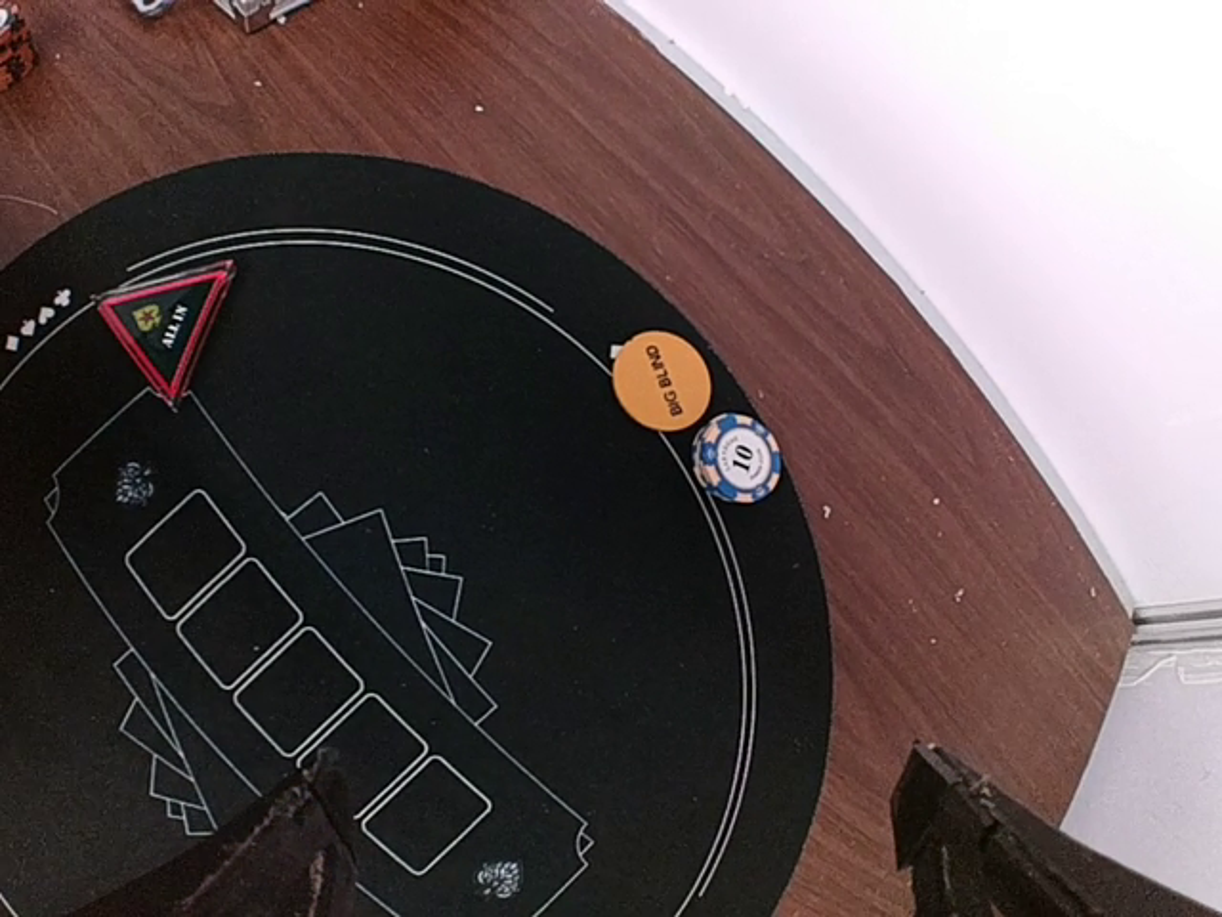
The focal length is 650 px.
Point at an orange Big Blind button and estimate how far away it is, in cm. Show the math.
Pixel: (663, 383)
Endpoints: (625, 344), (699, 419)
Size in pixels = sqrt((699 - 625)**2 + (419 - 344)**2) = 105 px
Real size ~ 4.9 cm
Depth = focal length * real size / size in pixels = 650 * 4.9 / 105 = 30.3 cm
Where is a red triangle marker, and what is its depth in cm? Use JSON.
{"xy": [159, 319], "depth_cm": 22.4}
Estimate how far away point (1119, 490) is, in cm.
39.4
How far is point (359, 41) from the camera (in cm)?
29.1
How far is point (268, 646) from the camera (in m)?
0.22
